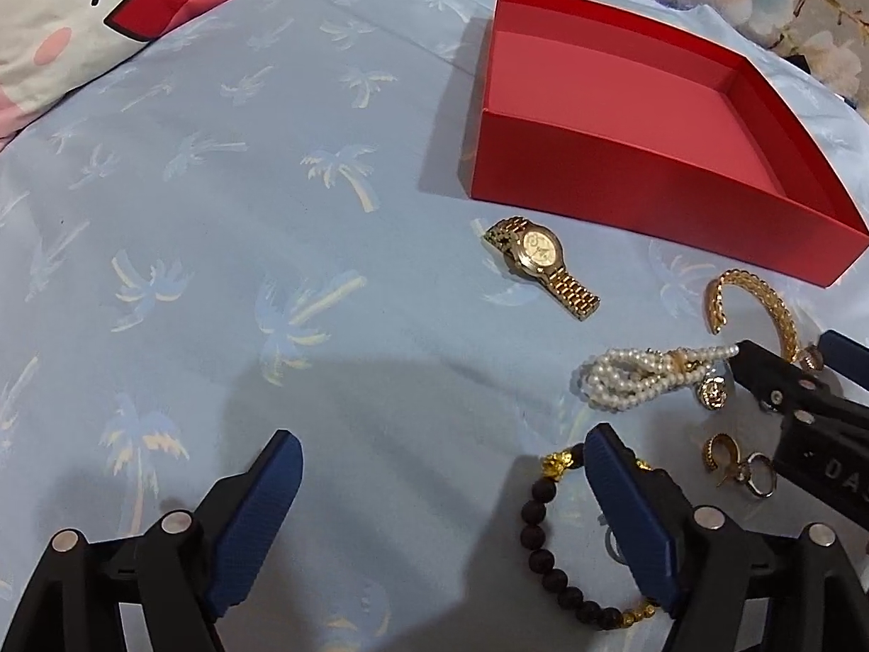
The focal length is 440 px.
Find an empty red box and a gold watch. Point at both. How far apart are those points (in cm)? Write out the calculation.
Empty red box: at (652, 185), depth ≈ 17.3 cm
Gold watch: at (543, 266), depth ≈ 17.0 cm
Difference in the image plane ≈ 6.6 cm
Depth difference = 17.3 - 17.0 = 0.3 cm
Straight-line distance = sqrt(difference in the image plane^2 + depth difference^2) = sqrt(6.6^2 + 0.3^2) = 6.6 cm
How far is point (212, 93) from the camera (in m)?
0.248
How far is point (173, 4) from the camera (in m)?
0.287
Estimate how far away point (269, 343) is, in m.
0.151
